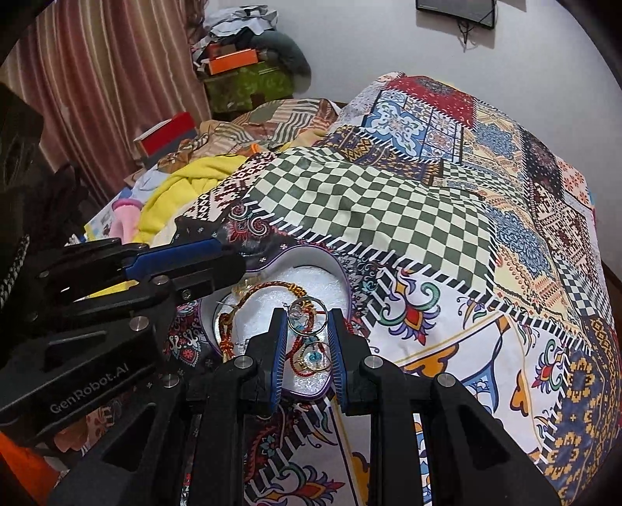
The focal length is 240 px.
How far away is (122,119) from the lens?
3.331 ft

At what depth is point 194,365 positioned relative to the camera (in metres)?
0.149

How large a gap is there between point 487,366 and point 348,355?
0.122m

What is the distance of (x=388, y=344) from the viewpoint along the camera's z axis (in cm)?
15.2

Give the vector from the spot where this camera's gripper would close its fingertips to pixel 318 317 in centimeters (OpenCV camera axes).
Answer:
(0.9, 0.1, 1.7)

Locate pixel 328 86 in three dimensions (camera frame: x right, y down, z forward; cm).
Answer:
(16.7, -112.0, 128.3)

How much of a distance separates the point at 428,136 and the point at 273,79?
49.88 inches

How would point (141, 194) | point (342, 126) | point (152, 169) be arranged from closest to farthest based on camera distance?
point (342, 126), point (141, 194), point (152, 169)

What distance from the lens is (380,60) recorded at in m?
0.967

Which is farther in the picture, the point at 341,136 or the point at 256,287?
the point at 341,136

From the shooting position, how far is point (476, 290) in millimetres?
144

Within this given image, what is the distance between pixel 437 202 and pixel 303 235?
13.5cm

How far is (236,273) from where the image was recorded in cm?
12.1

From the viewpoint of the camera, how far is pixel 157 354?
0.199ft

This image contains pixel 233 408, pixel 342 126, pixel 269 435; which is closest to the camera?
pixel 233 408

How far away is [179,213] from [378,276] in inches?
9.97

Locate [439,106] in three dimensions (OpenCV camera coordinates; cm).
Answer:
(33.0, -36.5, 42.6)

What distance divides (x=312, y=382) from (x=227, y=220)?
15.4 cm

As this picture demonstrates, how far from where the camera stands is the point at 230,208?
236 mm

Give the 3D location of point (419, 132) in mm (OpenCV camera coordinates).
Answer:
(244, -260, 412)

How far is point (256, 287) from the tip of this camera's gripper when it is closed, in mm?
47

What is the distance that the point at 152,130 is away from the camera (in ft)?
2.643

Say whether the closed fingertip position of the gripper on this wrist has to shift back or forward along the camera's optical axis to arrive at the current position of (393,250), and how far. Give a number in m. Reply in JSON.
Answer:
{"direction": "forward", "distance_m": 0.043}

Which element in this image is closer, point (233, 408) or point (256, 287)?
point (233, 408)

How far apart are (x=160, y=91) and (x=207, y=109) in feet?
1.246

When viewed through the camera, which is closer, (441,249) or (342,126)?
(441,249)

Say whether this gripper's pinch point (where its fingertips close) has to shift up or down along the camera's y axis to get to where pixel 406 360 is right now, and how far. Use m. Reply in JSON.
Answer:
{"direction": "down", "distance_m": 0.033}
